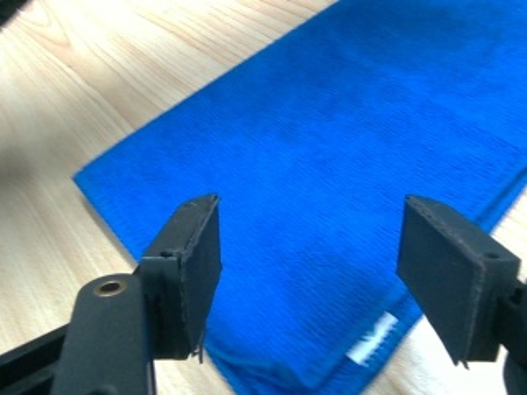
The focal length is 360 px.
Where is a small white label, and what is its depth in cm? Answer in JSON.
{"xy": [366, 346], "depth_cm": 12.2}
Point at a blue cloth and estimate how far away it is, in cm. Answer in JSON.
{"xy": [417, 96], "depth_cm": 17.9}
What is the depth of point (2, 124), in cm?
22.0
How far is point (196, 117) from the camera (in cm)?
19.2
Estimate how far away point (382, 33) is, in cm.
21.0
